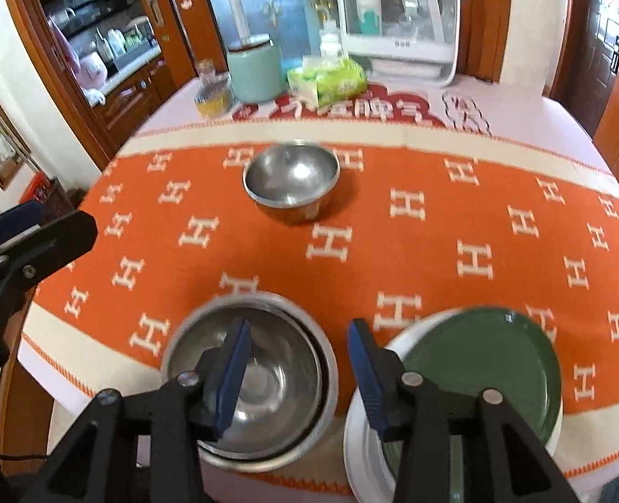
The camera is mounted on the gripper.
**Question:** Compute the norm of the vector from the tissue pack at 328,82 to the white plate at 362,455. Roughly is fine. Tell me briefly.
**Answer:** Estimated: 55 centimetres.

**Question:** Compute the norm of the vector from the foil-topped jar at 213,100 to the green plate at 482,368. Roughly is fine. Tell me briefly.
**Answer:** Estimated: 61 centimetres.

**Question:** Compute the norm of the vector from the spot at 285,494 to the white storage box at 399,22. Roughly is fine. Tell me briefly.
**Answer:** Estimated: 77 centimetres.

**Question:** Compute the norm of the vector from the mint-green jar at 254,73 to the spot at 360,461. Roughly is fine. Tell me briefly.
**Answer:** Estimated: 62 centimetres.

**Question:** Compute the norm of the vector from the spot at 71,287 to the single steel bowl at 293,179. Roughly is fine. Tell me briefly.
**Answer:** Estimated: 39 centimetres.

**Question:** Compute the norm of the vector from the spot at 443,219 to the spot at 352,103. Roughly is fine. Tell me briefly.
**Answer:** Estimated: 31 centimetres.

